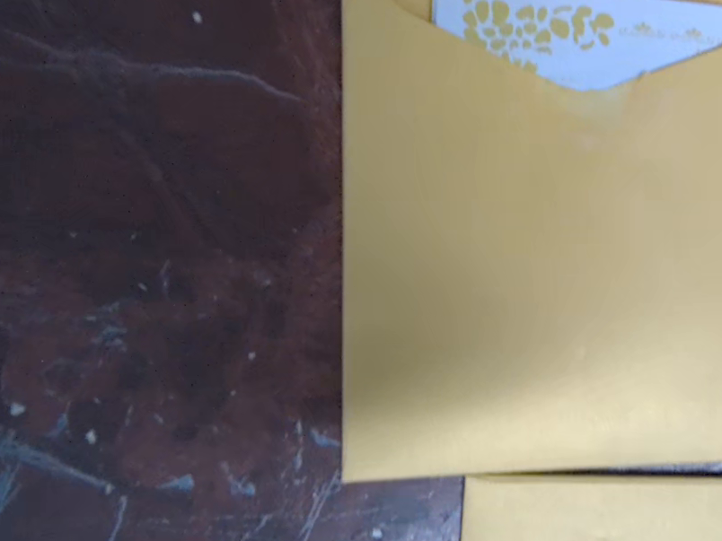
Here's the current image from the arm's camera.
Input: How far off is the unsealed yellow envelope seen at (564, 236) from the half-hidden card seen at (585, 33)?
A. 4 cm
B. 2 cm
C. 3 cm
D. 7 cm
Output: A
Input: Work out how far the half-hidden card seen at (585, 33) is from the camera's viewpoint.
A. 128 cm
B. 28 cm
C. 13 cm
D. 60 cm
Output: C
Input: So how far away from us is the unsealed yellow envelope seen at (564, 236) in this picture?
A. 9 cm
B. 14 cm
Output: B
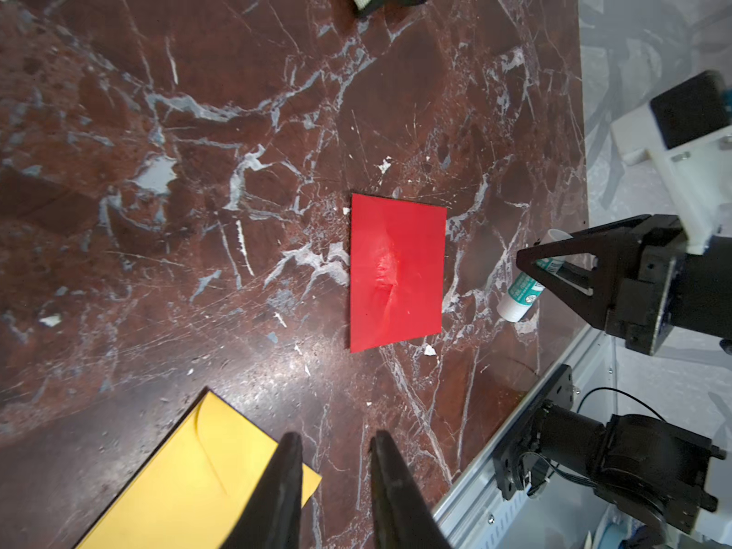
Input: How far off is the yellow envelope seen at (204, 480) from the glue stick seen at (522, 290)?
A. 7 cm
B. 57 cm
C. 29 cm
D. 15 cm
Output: C
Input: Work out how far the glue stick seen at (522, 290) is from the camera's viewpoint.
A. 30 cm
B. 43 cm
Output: A
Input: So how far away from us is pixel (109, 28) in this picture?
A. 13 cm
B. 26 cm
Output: A
